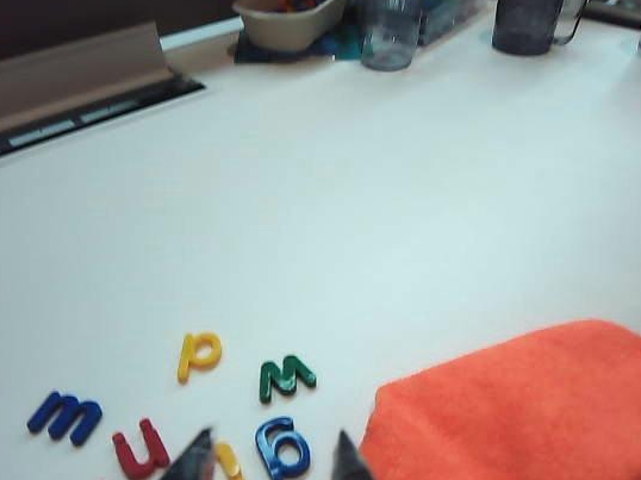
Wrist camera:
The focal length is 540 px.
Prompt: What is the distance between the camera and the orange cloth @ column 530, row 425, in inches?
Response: It's 10.2 in away.

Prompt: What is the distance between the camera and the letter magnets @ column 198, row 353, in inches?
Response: It's 12.6 in away.

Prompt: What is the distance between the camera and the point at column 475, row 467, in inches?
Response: It's 9.8 in away.

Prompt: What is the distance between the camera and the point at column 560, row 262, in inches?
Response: It's 14.7 in away.

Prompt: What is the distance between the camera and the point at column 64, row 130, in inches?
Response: It's 21.3 in away.

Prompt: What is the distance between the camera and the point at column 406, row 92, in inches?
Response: It's 23.4 in away.

